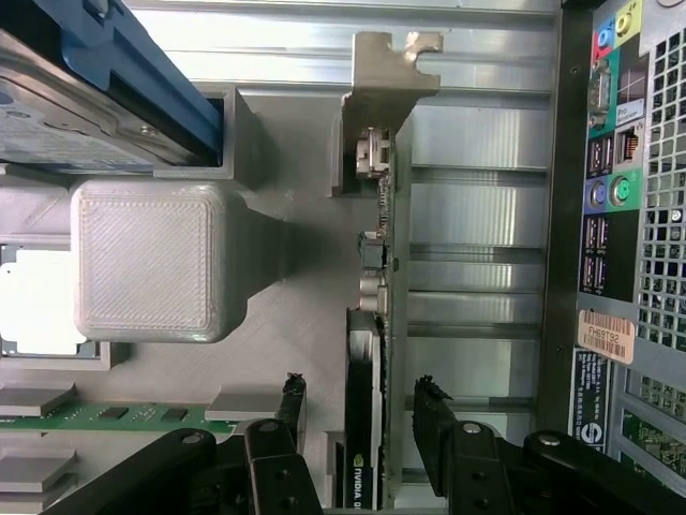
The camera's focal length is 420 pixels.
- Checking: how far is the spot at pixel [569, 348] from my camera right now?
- 20.4 cm
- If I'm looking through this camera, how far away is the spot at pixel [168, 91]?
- 12.7 cm
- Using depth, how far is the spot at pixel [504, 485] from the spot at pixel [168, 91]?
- 13.4 cm
